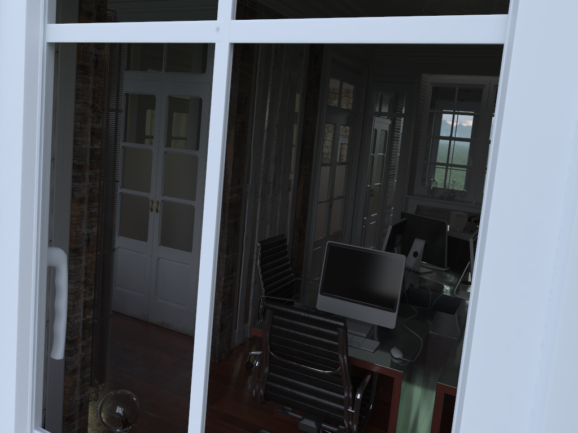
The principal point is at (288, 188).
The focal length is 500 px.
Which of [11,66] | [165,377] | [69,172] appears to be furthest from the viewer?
[165,377]

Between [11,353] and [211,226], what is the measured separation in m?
0.36

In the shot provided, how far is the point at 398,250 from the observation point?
401cm

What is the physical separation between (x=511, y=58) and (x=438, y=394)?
92.3 inches

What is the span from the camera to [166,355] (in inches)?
156

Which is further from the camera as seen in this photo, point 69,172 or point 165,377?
point 165,377

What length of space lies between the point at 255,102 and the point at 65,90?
174cm

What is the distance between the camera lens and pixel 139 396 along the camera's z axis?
3.36m

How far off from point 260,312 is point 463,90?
154 inches

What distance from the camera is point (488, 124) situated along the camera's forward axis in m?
5.89

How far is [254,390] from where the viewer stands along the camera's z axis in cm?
261

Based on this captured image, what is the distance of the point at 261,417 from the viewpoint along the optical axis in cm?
324

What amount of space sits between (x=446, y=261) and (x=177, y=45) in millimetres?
2938

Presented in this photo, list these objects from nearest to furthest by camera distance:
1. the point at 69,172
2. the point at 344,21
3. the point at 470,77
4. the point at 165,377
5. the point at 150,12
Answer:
the point at 344,21
the point at 69,172
the point at 165,377
the point at 150,12
the point at 470,77

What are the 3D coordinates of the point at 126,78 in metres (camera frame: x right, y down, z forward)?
(-1.47, -0.99, 4.50)

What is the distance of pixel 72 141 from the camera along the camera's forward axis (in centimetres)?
256

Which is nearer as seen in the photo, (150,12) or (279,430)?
(279,430)

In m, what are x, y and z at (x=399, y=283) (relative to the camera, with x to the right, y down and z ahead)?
(0.62, 0.54, 2.81)

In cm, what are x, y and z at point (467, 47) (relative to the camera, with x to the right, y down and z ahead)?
(198, -156, 553)

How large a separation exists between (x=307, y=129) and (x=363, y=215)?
6.27ft

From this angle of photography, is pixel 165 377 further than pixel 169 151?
No

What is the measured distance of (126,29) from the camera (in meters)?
0.57

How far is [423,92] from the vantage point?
610cm
